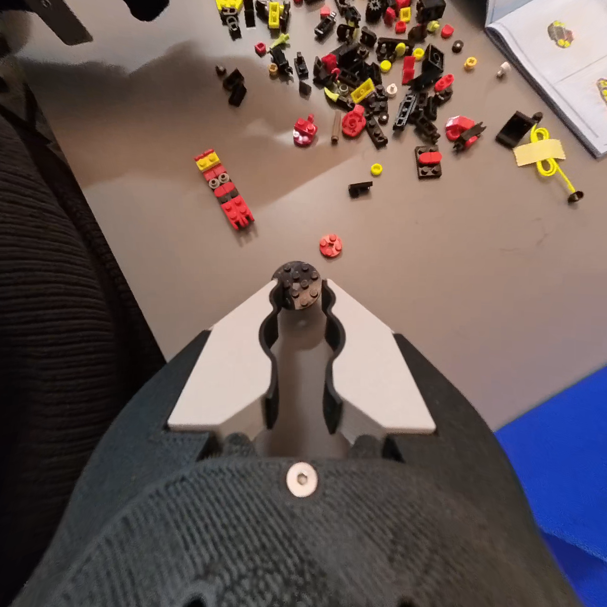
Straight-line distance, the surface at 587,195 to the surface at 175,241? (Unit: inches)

11.8 inches

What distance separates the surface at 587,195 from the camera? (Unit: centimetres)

18.2 centimetres

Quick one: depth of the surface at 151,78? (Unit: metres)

0.210 metres

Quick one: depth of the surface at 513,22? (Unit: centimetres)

19.8 centimetres

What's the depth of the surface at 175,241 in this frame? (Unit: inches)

7.4 inches

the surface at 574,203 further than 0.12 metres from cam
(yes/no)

yes

